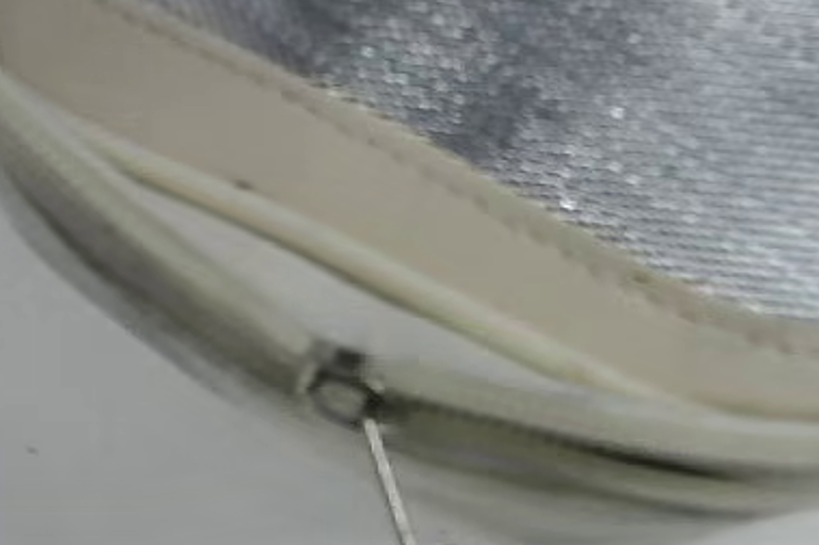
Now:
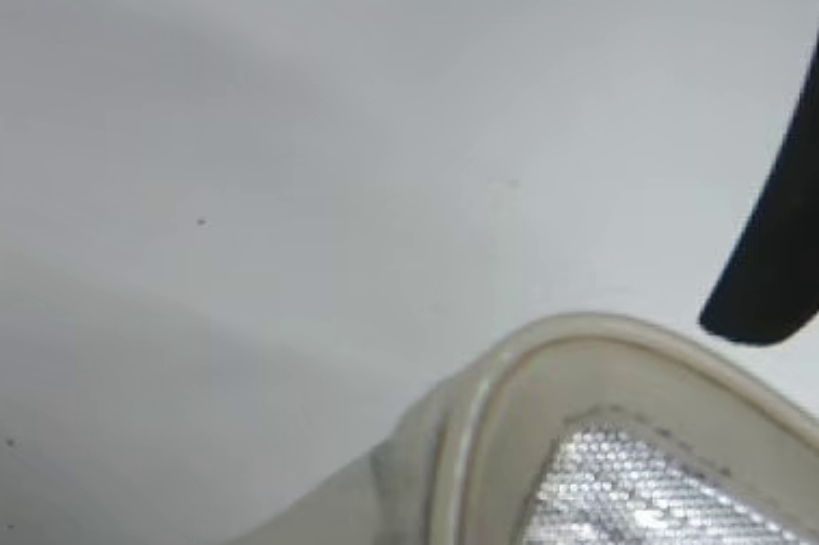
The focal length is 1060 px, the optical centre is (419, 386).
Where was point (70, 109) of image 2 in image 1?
out of view
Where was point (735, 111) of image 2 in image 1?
out of view
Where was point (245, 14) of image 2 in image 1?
out of view
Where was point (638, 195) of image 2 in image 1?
out of view
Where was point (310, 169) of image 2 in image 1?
out of view
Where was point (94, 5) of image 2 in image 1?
out of view
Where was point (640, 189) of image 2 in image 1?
out of view
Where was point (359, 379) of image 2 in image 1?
out of view
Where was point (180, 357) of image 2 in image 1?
out of view
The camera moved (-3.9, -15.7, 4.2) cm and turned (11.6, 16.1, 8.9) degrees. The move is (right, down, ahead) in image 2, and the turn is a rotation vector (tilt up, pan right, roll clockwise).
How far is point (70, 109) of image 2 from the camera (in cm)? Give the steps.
In image 1: out of view, so can't triangulate
Depth by eye ≈ 29.8 cm
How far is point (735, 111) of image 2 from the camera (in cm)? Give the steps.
In image 1: out of view, so can't triangulate
Depth by eye ≈ 37.7 cm
